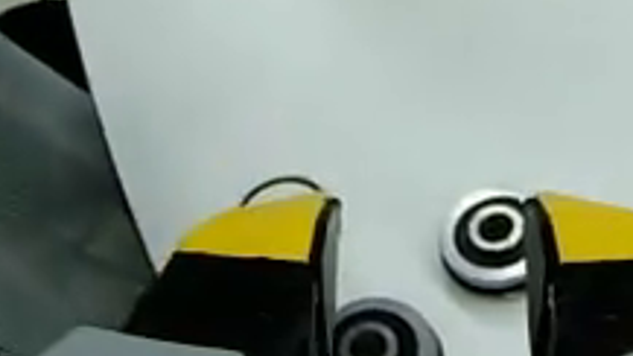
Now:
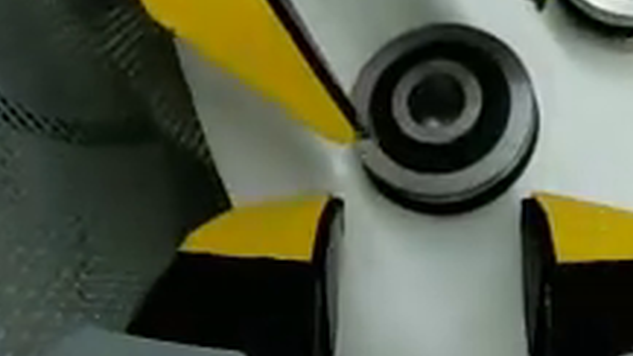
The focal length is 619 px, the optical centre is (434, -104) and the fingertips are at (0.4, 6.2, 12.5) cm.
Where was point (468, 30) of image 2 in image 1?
[387, 302]
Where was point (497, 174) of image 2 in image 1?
out of view
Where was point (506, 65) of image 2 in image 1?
[414, 324]
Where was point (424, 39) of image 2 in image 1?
[357, 309]
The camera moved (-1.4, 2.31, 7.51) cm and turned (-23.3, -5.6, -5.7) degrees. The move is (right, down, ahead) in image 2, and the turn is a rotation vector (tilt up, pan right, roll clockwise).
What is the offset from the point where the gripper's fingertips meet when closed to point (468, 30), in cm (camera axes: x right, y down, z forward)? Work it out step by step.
In image 1: (387, 302)
Lens distortion: too large to triangulate
Depth by eye: about 13.9 cm
Right of the camera = (x - centre x) * depth / focal length = (468 - 434) * 13.9 / 619 = 0.8 cm
Down from the camera = (y - centre y) * depth / focal length = (30 - (-104)) * 13.9 / 619 = 3.0 cm
From the fingertips = (right, down, depth) - fingertips = (0.8, 3.0, 13.9) - (0.4, 6.2, 12.5) = (0.4, -3.2, 1.4) cm
Is that point where the fingertips would close? no
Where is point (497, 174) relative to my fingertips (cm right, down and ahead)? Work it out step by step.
In image 1: out of view, so can't triangulate
Depth by eye: about 12.1 cm
Right of the camera: about 1.3 cm
Down from the camera: about 5.9 cm
From the fingertips = (right, down, depth) - fingertips = (1.3, 5.9, 12.1) - (0.4, 6.2, 12.5) = (0.9, -0.3, -0.4) cm
Is that point where the fingertips would close? yes
